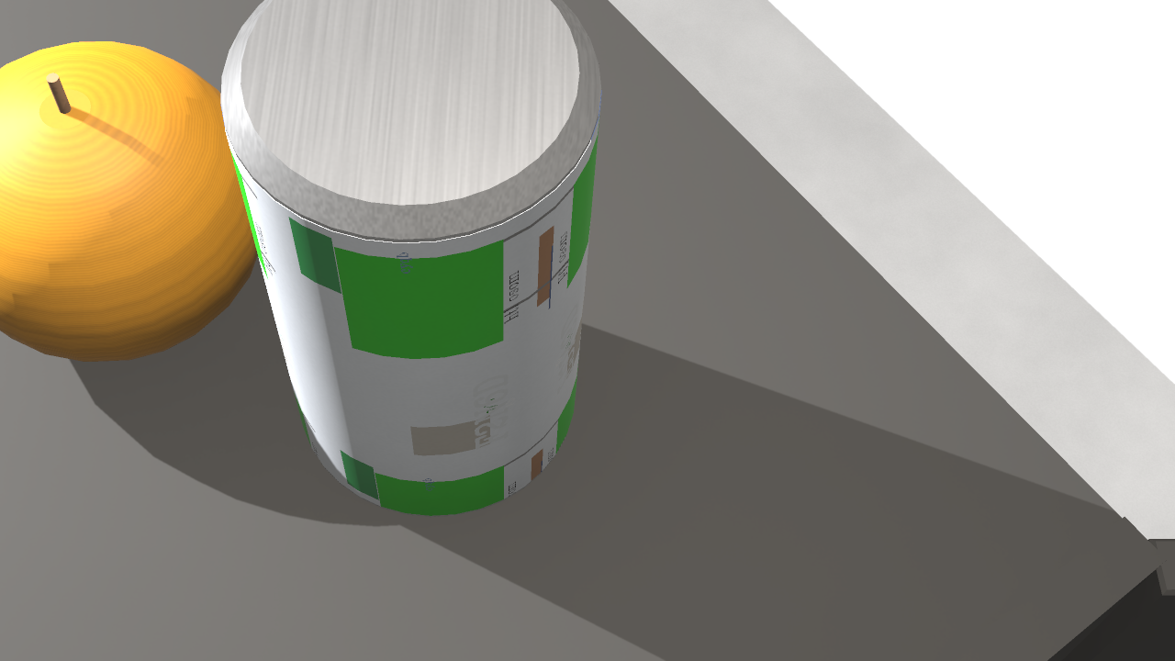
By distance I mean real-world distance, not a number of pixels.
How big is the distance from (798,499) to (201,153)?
0.158 meters

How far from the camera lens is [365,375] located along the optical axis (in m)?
0.284

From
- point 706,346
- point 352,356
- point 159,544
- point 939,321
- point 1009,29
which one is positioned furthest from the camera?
point 1009,29

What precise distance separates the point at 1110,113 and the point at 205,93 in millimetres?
528

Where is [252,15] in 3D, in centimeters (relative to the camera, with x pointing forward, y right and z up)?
(26.3, -6.0, 5.6)

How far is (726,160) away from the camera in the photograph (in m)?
0.400

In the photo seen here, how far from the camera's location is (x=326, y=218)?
242mm

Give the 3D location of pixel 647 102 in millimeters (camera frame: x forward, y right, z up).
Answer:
(409, 17, 63)

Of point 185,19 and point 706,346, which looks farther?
point 185,19

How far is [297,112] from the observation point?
248mm

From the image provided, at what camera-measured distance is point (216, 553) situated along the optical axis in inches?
13.26

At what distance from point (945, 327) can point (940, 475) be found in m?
0.318

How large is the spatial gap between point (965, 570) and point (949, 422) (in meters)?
0.038

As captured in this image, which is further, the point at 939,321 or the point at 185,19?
the point at 939,321

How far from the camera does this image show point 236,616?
1.081 ft

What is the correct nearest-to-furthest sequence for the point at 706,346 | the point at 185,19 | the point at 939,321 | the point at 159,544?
1. the point at 159,544
2. the point at 706,346
3. the point at 185,19
4. the point at 939,321

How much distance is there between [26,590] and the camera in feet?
1.083

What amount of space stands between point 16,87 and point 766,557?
0.196 m

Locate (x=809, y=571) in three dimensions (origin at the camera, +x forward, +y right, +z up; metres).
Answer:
(0.341, 0.051, -0.056)

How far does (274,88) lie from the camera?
251mm

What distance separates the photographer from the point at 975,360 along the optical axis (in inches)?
25.75

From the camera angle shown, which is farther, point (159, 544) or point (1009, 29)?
point (1009, 29)

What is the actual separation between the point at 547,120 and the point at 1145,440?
46.7 cm
